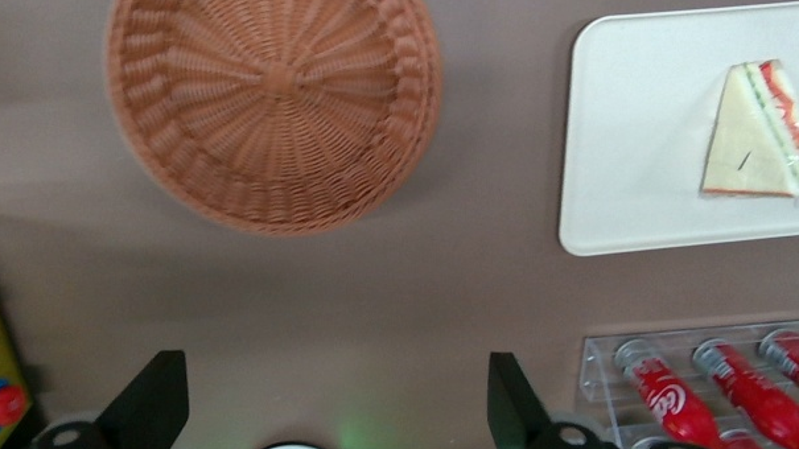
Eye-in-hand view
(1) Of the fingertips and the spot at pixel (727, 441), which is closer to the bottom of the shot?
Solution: The spot at pixel (727, 441) is closer to the bottom edge than the fingertips.
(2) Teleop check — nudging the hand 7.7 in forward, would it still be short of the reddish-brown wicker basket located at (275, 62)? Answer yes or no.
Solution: Yes
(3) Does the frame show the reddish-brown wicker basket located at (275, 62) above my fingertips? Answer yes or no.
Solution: Yes.
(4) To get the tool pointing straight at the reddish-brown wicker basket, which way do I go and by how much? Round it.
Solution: 3 in to the left and 5 in up, roughly.
